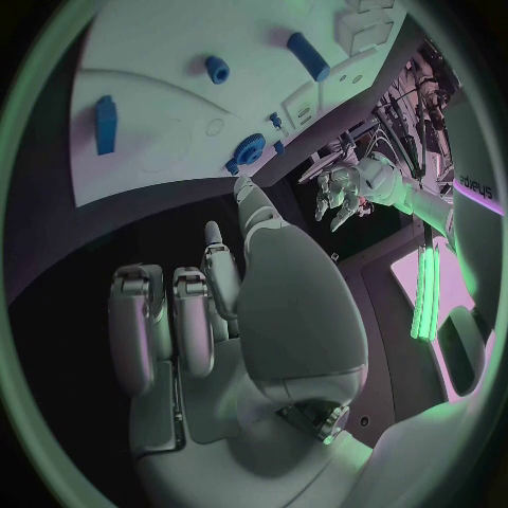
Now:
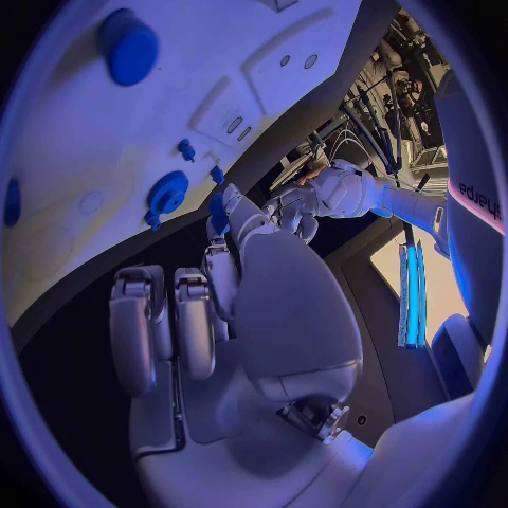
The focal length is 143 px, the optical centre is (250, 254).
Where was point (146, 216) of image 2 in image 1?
[228, 163]
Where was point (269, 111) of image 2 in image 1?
[323, 108]
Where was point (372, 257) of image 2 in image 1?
[392, 265]
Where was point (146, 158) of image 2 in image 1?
[254, 115]
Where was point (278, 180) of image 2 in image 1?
[308, 173]
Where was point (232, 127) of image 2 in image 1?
[301, 113]
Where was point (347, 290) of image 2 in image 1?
[364, 293]
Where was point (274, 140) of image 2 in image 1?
[318, 131]
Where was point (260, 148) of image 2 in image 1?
[307, 136]
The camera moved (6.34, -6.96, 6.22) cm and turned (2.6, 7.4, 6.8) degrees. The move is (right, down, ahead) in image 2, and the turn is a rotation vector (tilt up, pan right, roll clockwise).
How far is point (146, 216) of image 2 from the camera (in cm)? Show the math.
Same point in image 1: (228, 163)
Lens distortion: too large to triangulate
Depth ~ 16.8 cm
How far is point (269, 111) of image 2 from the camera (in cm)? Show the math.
Same point in image 1: (323, 108)
Lens distortion: too large to triangulate
Depth ~ 17.1 cm
